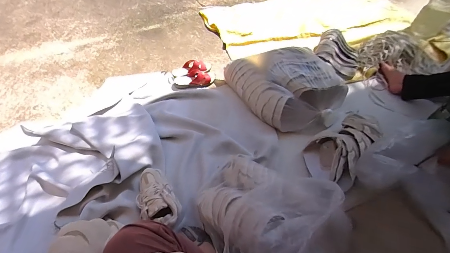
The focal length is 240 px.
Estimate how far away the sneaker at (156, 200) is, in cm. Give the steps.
Opposite edges: (158, 169), (158, 222)
Real size parallel to the image plane ≈ 18.9 cm
Apparent size = 222 - 169 = 53 px
Depth = focal length · real size / apparent size = 240 · 18.9 / 53 = 85.6 cm
